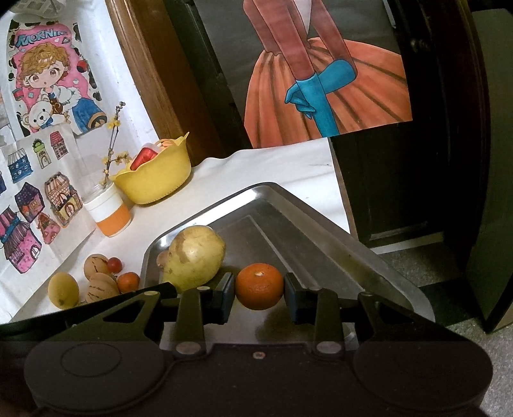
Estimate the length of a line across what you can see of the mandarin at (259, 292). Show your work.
Real size ≈ 2.7 cm
Edge pixels: (259, 262), (259, 310)
Apparent size = 310 - 262 = 48 px
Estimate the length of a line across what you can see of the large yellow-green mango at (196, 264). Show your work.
Real size ≈ 5.0 cm
Edge pixels: (171, 241), (212, 278)
Apparent size = √((212 - 171)² + (278 - 241)²) = 55 px
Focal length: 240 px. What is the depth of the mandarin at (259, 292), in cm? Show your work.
Depth = focal length · real size / apparent size = 240 · 2.7 / 48 = 13.5 cm
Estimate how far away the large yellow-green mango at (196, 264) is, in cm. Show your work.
Depth = focal length · real size / apparent size = 240 · 5.0 / 55 = 21.8 cm
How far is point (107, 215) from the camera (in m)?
0.42
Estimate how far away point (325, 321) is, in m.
0.07
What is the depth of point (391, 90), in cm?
62.4
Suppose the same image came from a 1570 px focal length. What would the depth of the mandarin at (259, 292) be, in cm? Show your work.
Depth = focal length · real size / apparent size = 1570 · 2.7 / 48 = 88.3 cm
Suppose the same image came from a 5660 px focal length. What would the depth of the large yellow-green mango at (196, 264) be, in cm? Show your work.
Depth = focal length · real size / apparent size = 5660 · 5.0 / 55 = 514.5 cm
